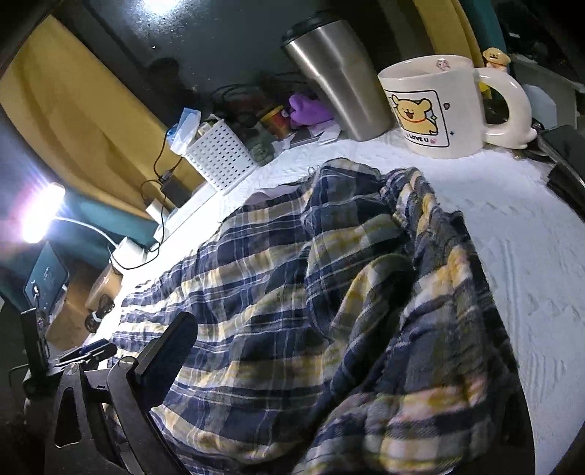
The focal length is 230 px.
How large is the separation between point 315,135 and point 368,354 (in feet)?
1.075

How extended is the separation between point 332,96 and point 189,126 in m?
0.247

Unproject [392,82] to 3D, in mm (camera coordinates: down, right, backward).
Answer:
(-136, 83, -131)

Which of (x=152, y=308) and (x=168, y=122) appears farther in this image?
(x=168, y=122)

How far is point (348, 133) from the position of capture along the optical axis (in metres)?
0.258

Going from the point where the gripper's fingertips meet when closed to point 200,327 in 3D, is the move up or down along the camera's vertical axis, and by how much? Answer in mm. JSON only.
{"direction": "down", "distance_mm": 30}

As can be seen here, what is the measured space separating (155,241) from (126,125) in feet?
0.998

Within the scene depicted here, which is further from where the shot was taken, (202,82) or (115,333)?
(202,82)

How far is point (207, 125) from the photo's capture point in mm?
327

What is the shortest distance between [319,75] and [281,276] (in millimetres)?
222

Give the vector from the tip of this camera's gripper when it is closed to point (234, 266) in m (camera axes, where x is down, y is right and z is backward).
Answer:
(-0.024, -0.043, -0.036)

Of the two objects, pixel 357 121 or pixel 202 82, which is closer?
pixel 357 121

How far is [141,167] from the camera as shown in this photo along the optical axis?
40.6cm

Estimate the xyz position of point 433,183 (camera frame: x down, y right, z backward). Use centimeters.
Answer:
(-5.3, 11.5, -14.8)

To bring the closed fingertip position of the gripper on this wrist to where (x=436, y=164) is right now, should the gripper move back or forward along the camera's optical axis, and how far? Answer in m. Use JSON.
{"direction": "forward", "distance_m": 0.027}

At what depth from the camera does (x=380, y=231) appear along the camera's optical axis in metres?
0.106

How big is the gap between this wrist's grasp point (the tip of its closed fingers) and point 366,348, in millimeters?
59

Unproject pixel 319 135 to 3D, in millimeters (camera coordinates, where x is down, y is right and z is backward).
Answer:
(-176, 45, -313)

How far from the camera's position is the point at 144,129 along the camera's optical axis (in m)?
0.340

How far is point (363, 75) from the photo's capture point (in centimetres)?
18.2

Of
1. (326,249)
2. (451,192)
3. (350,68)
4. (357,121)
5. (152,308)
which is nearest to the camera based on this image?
(326,249)

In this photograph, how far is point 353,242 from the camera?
108mm

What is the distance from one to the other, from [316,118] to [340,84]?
0.123 meters

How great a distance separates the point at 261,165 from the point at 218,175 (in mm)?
82

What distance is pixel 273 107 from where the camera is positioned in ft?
1.389

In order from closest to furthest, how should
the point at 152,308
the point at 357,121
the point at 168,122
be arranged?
the point at 357,121, the point at 152,308, the point at 168,122

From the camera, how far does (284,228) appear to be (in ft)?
0.512
